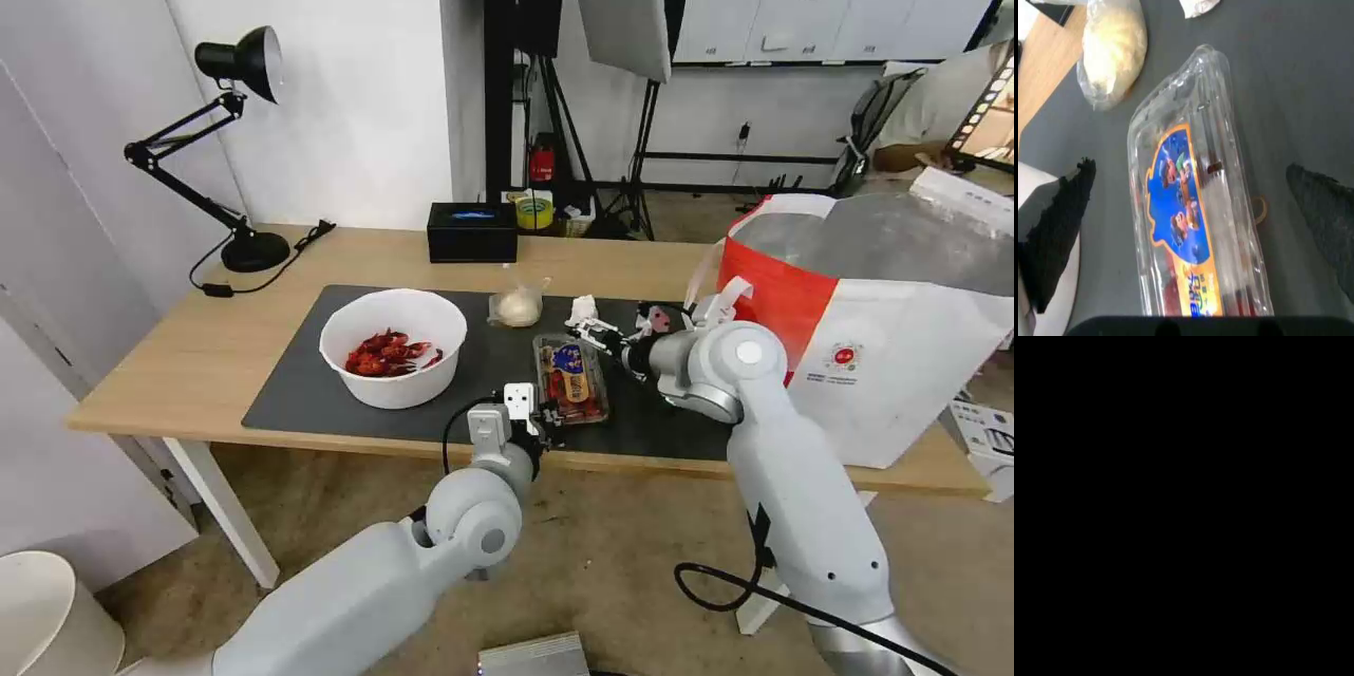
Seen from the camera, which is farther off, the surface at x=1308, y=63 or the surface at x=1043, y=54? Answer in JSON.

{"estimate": "surface at x=1043, y=54"}

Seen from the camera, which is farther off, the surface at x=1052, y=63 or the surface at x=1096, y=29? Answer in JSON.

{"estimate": "surface at x=1052, y=63"}

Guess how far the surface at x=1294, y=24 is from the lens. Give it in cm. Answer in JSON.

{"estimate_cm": 16.9}

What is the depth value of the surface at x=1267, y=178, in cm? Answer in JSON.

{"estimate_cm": 16.4}

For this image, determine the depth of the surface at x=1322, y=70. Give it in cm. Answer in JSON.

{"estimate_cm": 15.4}

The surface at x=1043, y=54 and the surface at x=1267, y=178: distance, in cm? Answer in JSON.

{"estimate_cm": 58.6}

